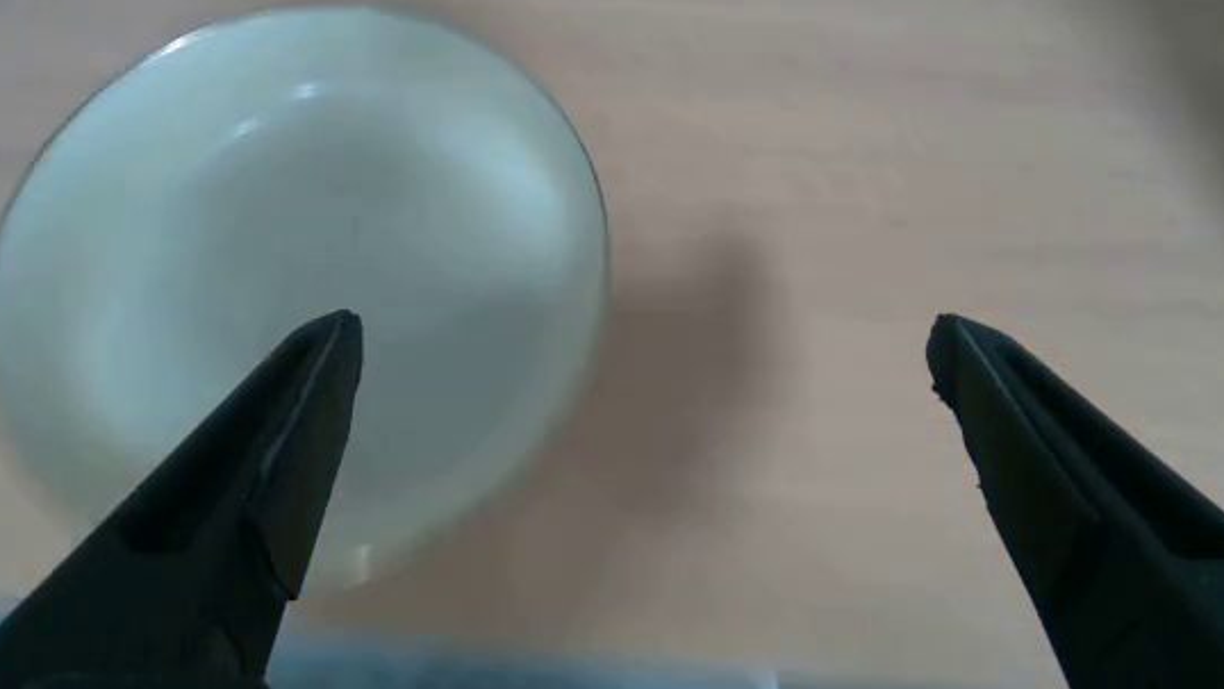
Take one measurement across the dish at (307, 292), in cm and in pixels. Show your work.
Actual size ≈ 14.9 cm
Edges: (4, 218), (587, 361)
Size in the image = √((587 − 4)² + (361 − 218)²) = 600 px
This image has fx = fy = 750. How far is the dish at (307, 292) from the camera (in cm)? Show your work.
Depth = focal length × actual size ÷ size in the image = 750 × 14.9 ÷ 600 = 18.6 cm
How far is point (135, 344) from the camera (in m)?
0.179
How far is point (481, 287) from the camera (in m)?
0.185
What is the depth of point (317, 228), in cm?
19.2
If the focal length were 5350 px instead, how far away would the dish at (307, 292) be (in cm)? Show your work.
Depth = focal length × actual size ÷ size in the image = 5350 × 14.9 ÷ 600 = 132.9 cm
